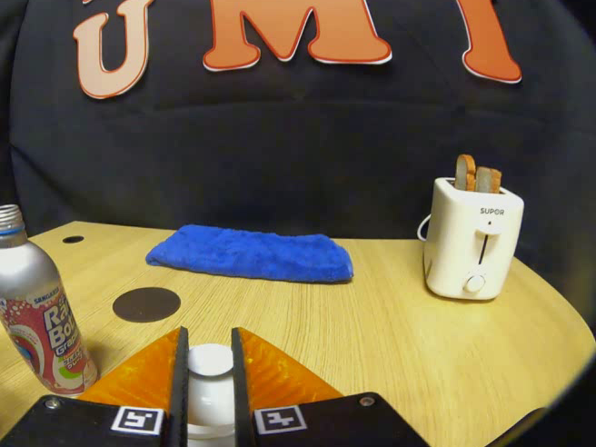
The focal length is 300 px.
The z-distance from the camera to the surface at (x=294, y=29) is 438 mm.
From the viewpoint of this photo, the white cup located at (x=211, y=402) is 94 mm away.
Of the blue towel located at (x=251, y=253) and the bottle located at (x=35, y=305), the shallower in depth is the bottle.
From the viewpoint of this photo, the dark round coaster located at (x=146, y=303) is 343 mm away.
